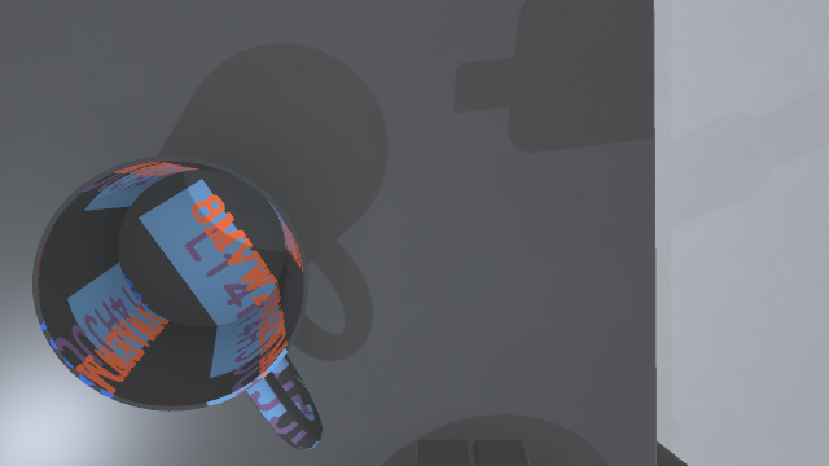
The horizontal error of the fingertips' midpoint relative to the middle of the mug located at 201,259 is 7.1 centimeters.
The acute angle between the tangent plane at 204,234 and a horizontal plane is 0 degrees.
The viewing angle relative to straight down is 14 degrees.
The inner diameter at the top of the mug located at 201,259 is 7.1 centimeters.
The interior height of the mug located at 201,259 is 6.5 centimeters.
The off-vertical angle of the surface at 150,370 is 4 degrees.
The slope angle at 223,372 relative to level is 86 degrees.
